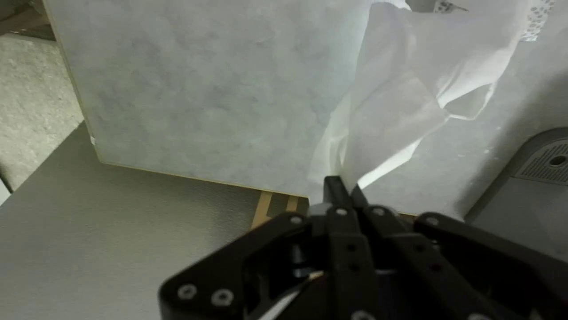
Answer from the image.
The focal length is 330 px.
Question: What depth would a depth sensor at the camera report for point (108,86)? Use a full sentence.
Answer: The camera is separated from point (108,86) by 62.2cm.

Question: Verify: point (267,130) has smaller depth from the camera than point (183,225). Yes or no?
Answer: yes

Question: What's the straight distance from point (246,218) over to point (327,170)? Use a full sentence.
Answer: The segment joining point (246,218) and point (327,170) has a length of 68.7cm.

Question: Which is at a greater distance from the camera, point (327,170) or point (451,144)? Use a full sentence.
Answer: Measured from the camera, the farther of point (327,170) and point (451,144) is point (451,144).

